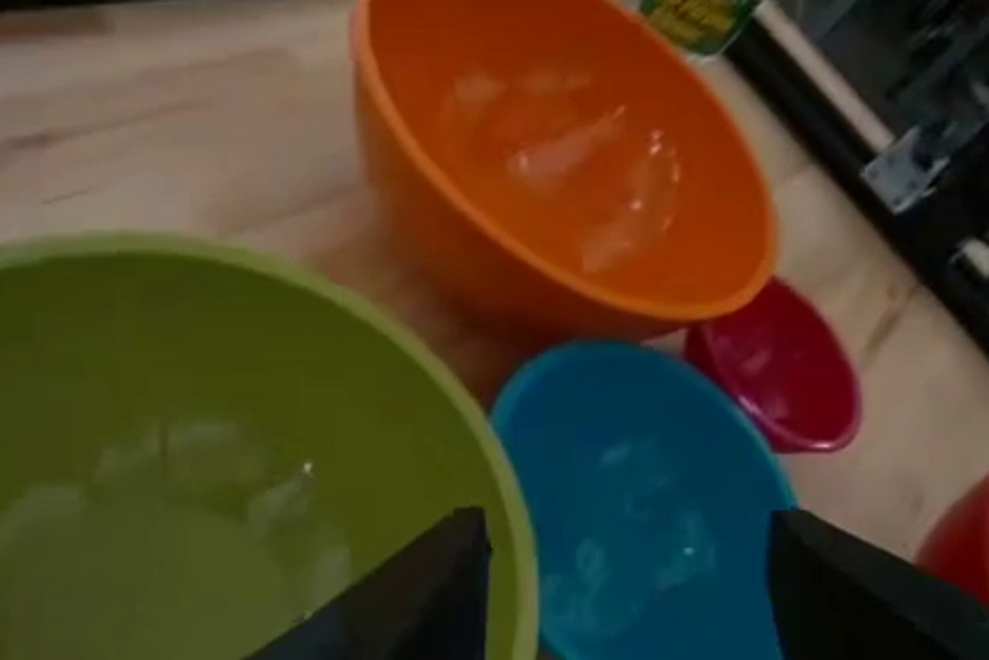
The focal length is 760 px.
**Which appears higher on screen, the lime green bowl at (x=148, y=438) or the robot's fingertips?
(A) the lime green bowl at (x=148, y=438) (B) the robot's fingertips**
(A)

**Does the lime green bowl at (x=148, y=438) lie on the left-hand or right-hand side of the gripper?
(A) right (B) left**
(B)

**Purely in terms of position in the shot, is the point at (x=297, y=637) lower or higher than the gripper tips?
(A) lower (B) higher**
(A)

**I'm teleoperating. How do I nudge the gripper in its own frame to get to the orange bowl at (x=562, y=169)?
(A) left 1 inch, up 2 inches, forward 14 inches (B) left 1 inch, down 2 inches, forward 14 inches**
(A)

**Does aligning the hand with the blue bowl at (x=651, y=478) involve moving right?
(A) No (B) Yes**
(B)

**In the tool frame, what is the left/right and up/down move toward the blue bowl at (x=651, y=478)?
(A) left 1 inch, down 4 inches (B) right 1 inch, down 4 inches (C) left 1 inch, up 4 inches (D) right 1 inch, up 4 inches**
(B)

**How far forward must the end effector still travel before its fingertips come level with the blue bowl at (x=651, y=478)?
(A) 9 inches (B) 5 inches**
(A)

